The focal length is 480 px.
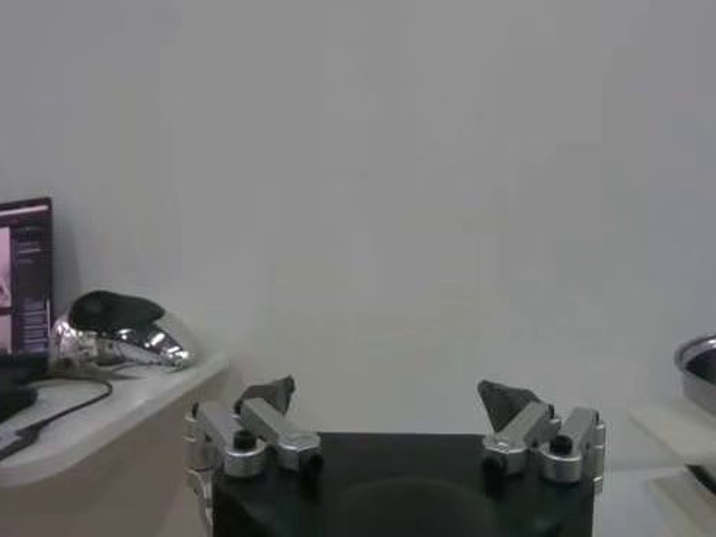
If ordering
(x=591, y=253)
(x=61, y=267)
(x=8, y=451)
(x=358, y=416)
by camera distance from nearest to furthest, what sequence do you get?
(x=8, y=451)
(x=591, y=253)
(x=358, y=416)
(x=61, y=267)

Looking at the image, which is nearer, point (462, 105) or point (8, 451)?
point (8, 451)

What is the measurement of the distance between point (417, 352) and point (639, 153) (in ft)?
1.279

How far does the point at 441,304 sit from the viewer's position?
25.86 inches

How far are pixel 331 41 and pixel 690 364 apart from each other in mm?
579

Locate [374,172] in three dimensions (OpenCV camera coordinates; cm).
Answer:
(2.3, -13.2, 66.6)

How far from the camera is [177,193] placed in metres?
0.716

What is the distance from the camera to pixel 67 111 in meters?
0.742

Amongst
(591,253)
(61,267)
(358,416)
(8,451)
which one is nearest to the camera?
(8,451)

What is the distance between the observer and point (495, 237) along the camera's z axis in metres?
0.641

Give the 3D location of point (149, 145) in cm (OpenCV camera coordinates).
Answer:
(-31.0, -18.3, 72.1)

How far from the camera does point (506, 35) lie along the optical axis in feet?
2.069

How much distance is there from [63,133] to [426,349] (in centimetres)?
63.9

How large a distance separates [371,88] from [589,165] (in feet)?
1.019

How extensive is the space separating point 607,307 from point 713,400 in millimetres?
338

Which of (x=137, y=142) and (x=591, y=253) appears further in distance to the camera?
(x=137, y=142)

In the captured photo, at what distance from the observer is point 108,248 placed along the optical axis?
29.11 inches

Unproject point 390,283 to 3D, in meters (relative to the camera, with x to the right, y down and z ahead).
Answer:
(0.045, 0.021, 0.667)

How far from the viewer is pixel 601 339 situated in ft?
2.046

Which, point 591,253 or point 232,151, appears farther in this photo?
point 232,151

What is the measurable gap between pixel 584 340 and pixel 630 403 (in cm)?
10.3

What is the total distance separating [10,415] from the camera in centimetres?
49.5

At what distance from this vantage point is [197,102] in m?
0.706
